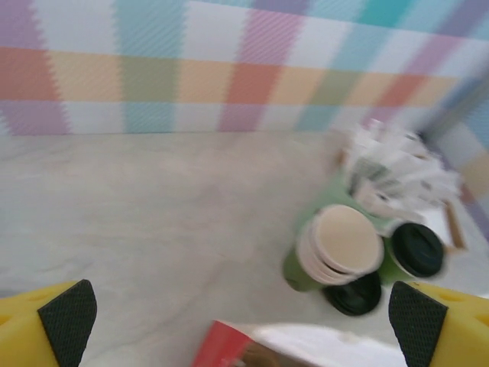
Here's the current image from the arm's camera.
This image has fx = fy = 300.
Determine the left-right offset of the loose black lid located at (355, 294) from the fingertips. 18.5 cm right to line up with the loose black lid located at (355, 294).
Please report the left/right offset of the takeout coffee located at (416, 251) from the gripper. Looks like 25.4 cm right.
